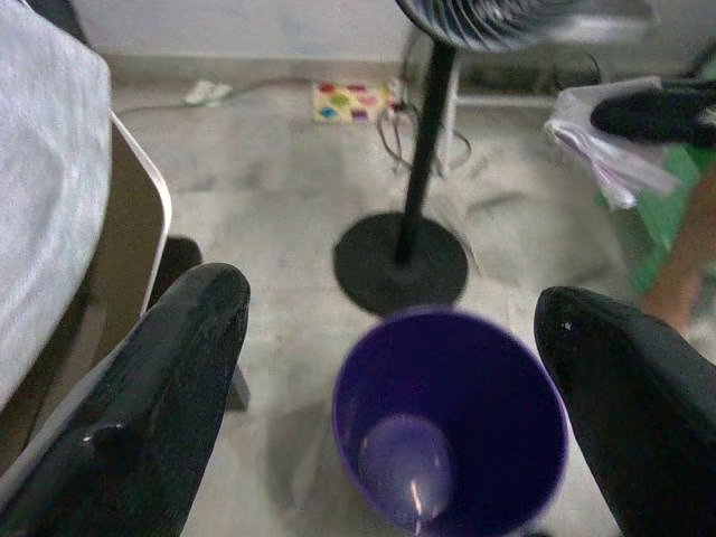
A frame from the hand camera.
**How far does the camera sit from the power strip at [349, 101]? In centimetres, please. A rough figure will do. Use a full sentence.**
The estimated depth of the power strip at [349, 101] from the camera is 131 cm.

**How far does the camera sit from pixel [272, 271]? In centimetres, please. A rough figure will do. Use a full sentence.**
The estimated depth of pixel [272, 271] from the camera is 96 cm.

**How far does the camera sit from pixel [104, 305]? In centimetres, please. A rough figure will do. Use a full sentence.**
The estimated depth of pixel [104, 305] from the camera is 27 cm.

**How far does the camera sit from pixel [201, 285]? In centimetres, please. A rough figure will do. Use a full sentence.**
The estimated depth of pixel [201, 285] from the camera is 9 cm.

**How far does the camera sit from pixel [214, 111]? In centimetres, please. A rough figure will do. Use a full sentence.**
The estimated depth of pixel [214, 111] from the camera is 124 cm.

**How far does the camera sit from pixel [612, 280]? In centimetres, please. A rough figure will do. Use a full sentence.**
The estimated depth of pixel [612, 280] from the camera is 103 cm.

